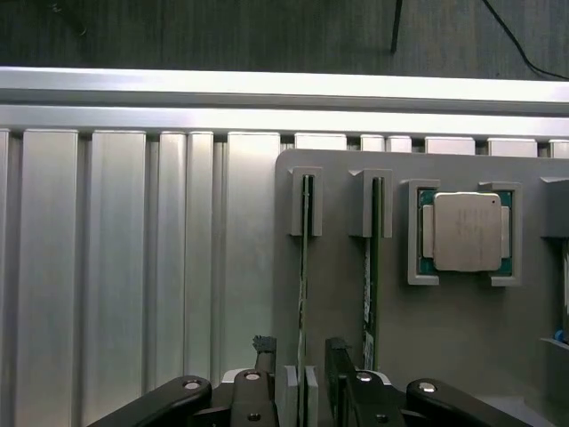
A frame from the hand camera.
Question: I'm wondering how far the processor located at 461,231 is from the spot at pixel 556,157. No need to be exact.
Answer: about 9cm

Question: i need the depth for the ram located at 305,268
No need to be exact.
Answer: about 18cm

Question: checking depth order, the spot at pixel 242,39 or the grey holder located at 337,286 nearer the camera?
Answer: the grey holder located at 337,286

